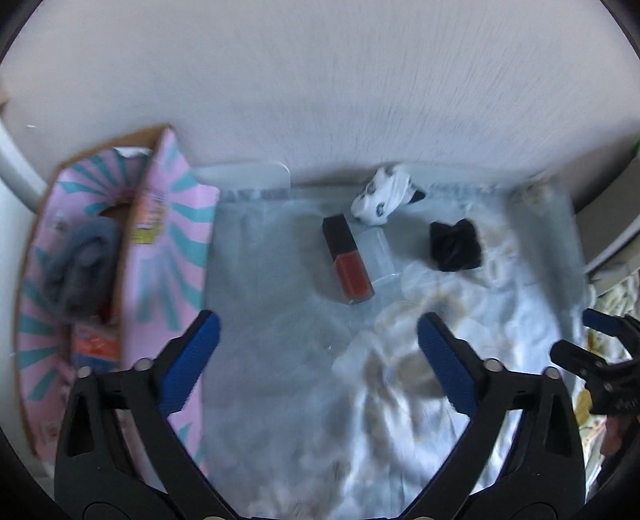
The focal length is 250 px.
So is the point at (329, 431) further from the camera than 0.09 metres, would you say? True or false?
True

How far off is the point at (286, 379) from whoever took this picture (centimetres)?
20.6 centimetres

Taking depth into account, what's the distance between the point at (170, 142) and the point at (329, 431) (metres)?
0.306 metres

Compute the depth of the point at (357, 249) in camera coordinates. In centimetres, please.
22.5 centimetres

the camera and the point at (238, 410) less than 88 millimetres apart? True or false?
False

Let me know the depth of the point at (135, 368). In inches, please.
2.5 inches

